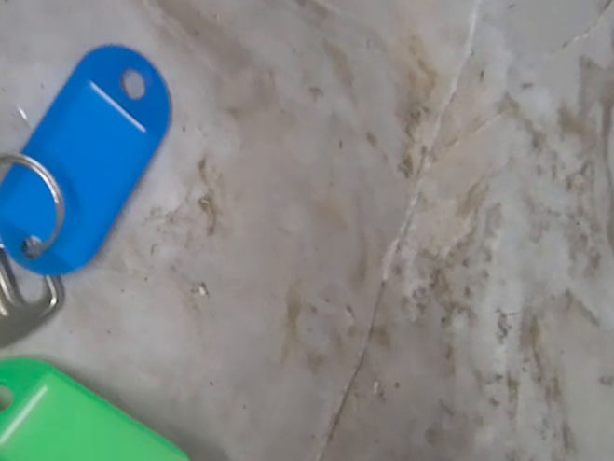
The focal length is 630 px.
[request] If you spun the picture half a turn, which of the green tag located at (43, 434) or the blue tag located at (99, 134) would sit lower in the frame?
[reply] The blue tag.
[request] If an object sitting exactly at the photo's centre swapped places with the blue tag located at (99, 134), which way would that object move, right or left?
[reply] Left.
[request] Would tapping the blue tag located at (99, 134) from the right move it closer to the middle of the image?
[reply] No.
